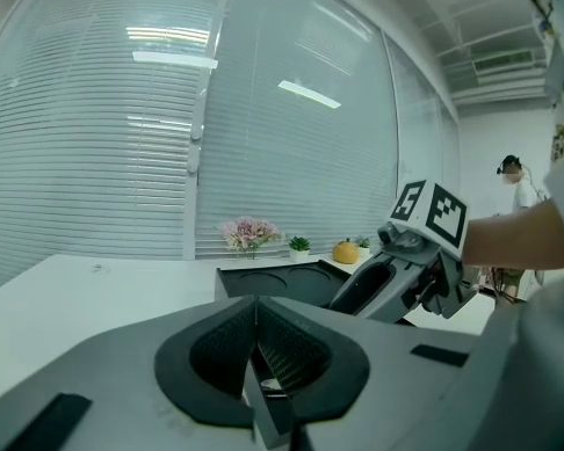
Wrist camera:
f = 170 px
Operator: Compared with the spot at (92, 165), is the spot at (388, 160) farther from the camera?
A) No
B) Yes
Robot: B)
Operator: Range to the spot at (139, 125)?
A) 0.350 meters
B) 0.163 meters
Robot: A)
Operator: distance camera the spot at (132, 226)
A) 0.108 meters
B) 0.746 meters
C) 0.205 meters
D) 0.392 meters
Robot: D)
Operator: Is the spot at (192, 240) at less than 0.3 meters from the camera?
A) No
B) Yes
Robot: A)
Operator: Find the depth of the spot at (183, 123).
A) 0.733 meters
B) 0.410 meters
Robot: B)
Operator: What distance separates the spot at (329, 177) from the camera?
A) 0.405 meters
B) 0.704 meters
C) 1.226 meters
D) 2.134 meters
Robot: B)
Operator: What is the distance between the spot at (388, 160) and the spot at (139, 125), measured point to point?
A) 2.494 meters
B) 1.137 meters
Robot: B)
